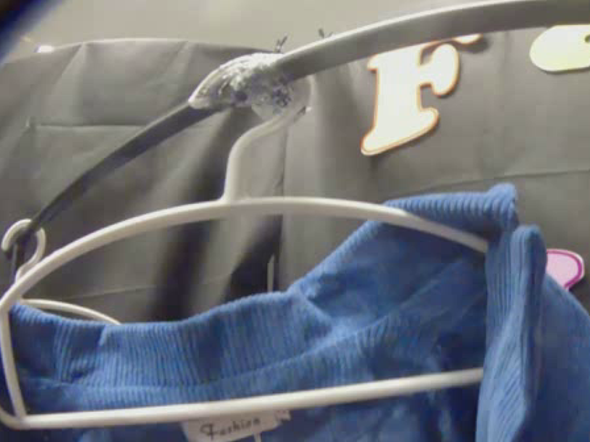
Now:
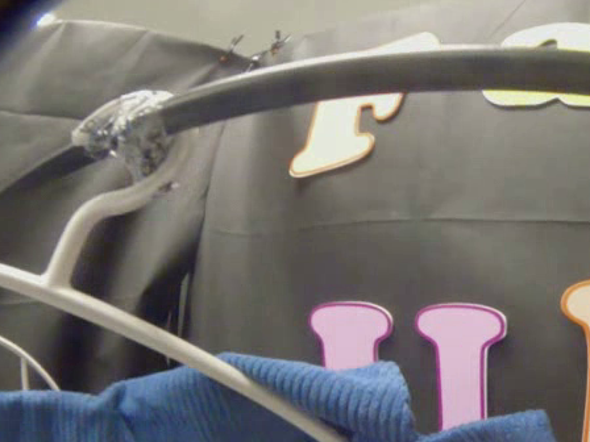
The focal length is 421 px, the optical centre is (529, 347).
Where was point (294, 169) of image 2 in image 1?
[365, 148]
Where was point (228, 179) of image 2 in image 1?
[302, 166]
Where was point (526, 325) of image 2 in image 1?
out of view
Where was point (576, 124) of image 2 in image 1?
out of view
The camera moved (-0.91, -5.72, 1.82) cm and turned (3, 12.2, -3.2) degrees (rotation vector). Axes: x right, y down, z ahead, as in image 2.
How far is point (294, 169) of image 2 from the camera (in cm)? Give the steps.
Match in image 1: (365, 148)
Lens distortion: too large to triangulate
Estimated depth ≈ 58.5 cm
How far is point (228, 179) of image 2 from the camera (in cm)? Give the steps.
Match in image 1: (302, 166)
Lens distortion: too large to triangulate
Estimated depth ≈ 60.6 cm
